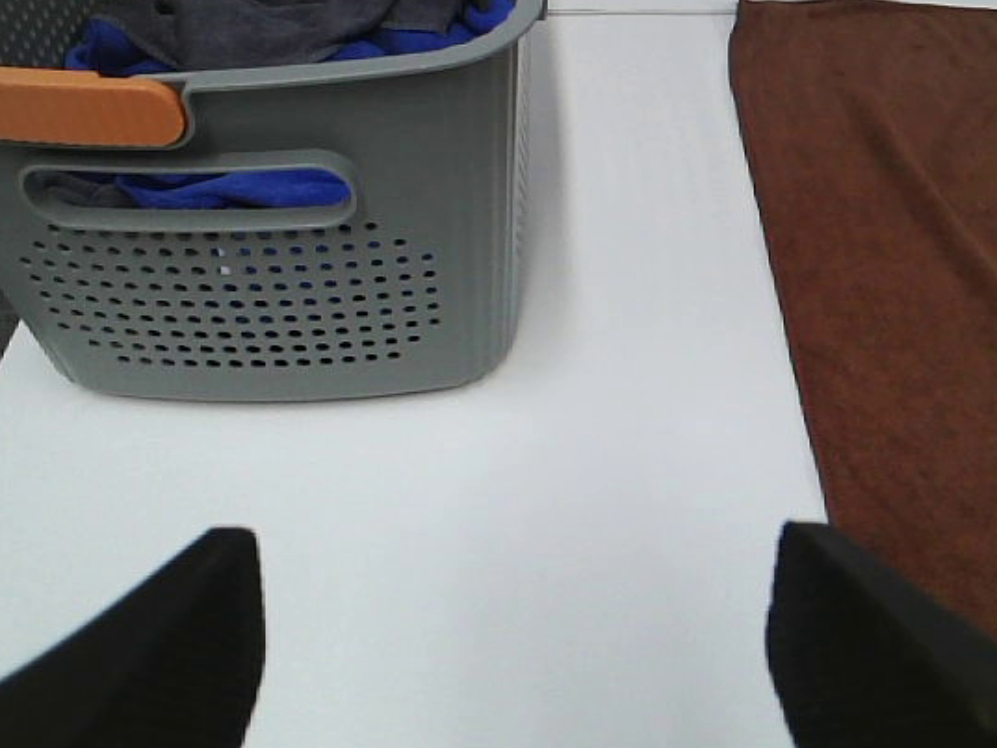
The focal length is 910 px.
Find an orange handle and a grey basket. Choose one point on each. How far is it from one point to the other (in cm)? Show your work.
Orange handle: at (45, 104), depth ~ 29.8 cm
Grey basket: at (296, 262), depth ~ 36.7 cm
Offset in the image plane ~ 7.8 cm
Depth offset = 36.7 - 29.8 = 6.9 cm
Straight-line distance = sqrt(offset in the image plane**2 + depth offset**2) = sqrt(7.8**2 + 6.9**2) = 10.4 cm
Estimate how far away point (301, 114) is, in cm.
30.9
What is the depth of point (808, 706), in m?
0.108
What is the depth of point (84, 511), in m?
0.410
